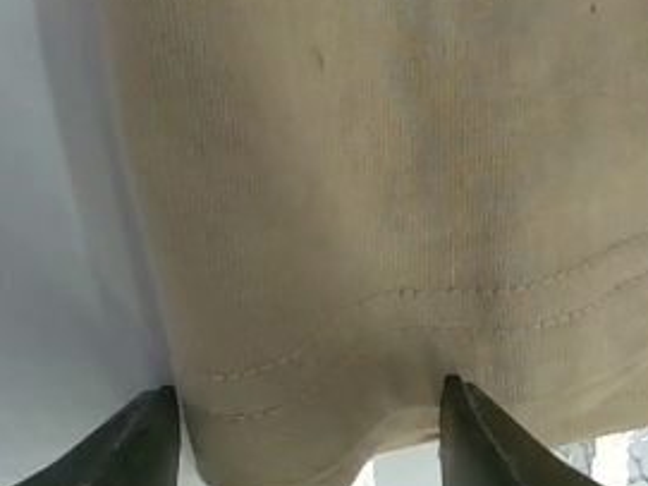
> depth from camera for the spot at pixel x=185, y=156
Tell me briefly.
Its depth is about 4.9 inches.
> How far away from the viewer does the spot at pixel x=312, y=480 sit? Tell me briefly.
Roughly 5.8 inches from the viewpoint.
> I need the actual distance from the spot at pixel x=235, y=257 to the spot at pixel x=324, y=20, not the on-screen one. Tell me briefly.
My estimate is 1.4 inches.
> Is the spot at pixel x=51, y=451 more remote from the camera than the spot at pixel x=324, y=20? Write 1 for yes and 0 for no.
1
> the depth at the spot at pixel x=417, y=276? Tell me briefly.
Approximately 5.7 inches.
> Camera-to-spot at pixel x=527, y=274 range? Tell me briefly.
The spot at pixel x=527, y=274 sits about 5.8 inches away.
